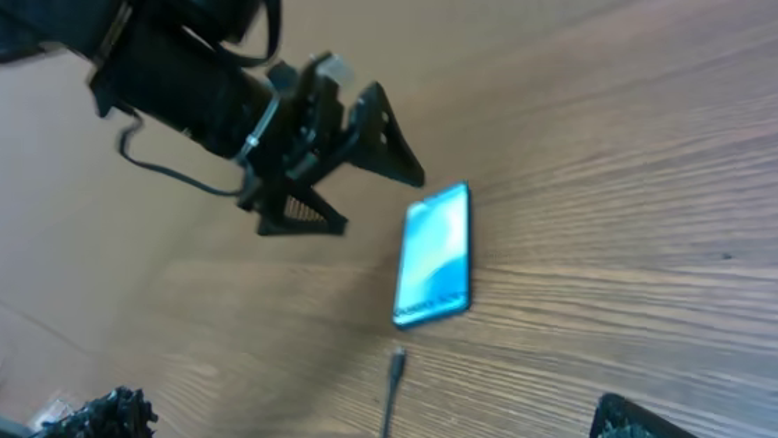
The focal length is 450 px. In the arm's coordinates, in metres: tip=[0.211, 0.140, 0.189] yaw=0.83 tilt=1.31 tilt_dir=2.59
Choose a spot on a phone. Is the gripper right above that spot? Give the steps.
Phone: pixel (437, 258)
Spot straight below the gripper: below the picture
Error right in the picture ≈ -0.069 m
Error up in the picture ≈ 0.256 m
Picture right, in the arm's axes = (cos(yaw), sin(yaw)) = (cos(0.83), sin(0.83)) = (0.675, 0.738)
Picture up, in the arm's axes = (-sin(yaw), cos(yaw)) = (-0.738, 0.675)
Move = error right × picture right + error up × picture up = -0.069 × (0.675, 0.738) + 0.256 × (-0.738, 0.675) = (-0.236, 0.122) m
Goal = tip + move = (0.211, 0.140) + (-0.236, 0.122) = (-0.025, 0.262) m
Distance to move = √((-0.236)² + 0.122²) = 0.266 m
Lined up (within 0.02 m)? 0.266 ≥ 0.02, so no
